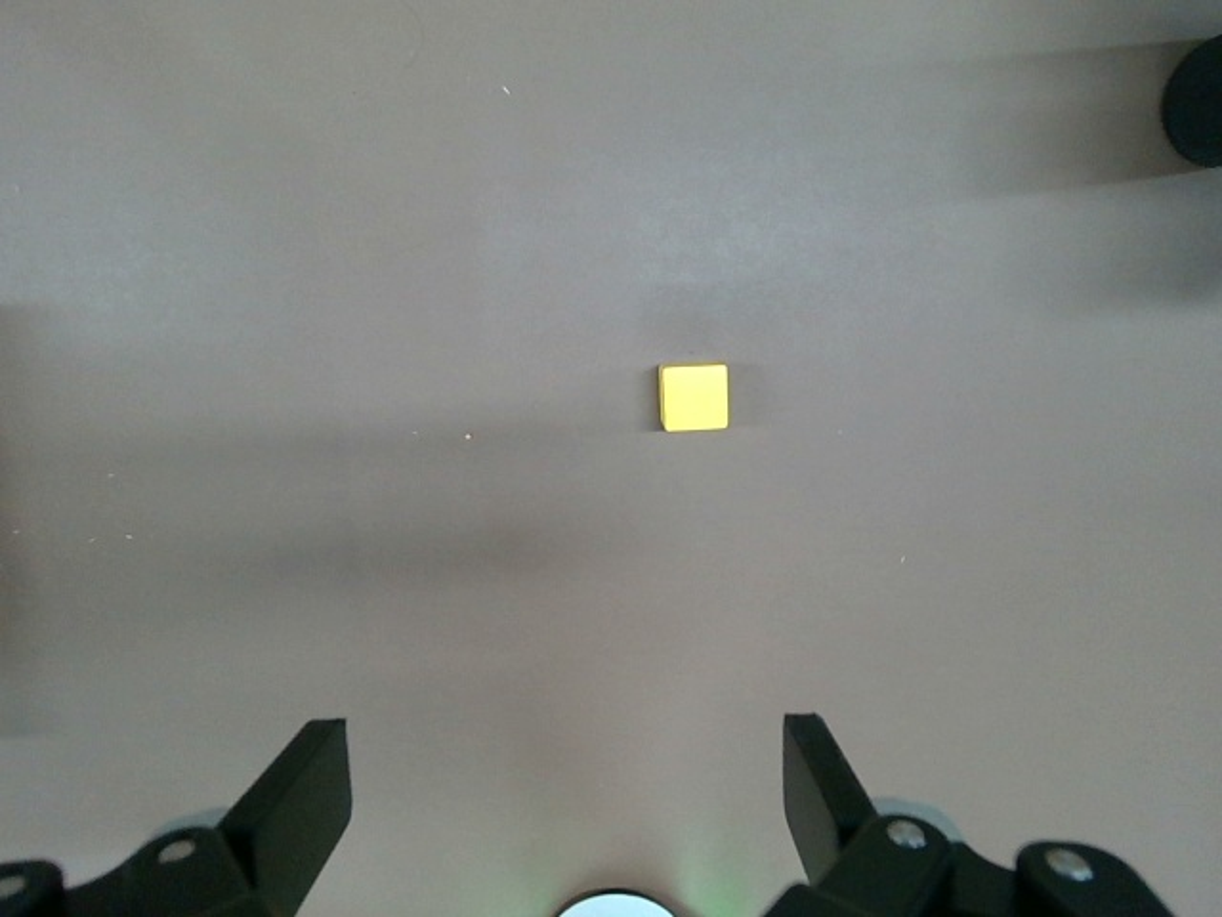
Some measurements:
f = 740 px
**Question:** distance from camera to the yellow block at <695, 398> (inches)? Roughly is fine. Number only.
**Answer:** 22

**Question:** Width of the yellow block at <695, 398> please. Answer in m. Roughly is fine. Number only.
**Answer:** 0.06

